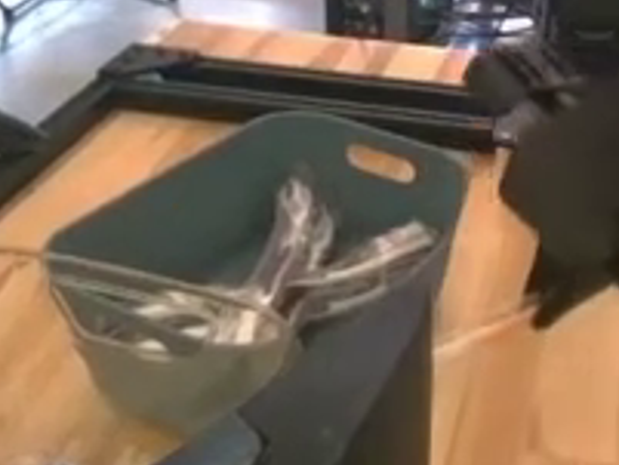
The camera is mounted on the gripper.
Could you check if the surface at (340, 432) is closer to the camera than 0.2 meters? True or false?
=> True.
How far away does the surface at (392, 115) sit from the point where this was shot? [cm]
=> I'd estimate 76.3 centimeters.
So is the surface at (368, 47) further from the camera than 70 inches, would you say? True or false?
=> False.
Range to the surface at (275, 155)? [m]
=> Depth: 0.616 meters.
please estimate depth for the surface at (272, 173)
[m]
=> 0.615 meters, roughly.
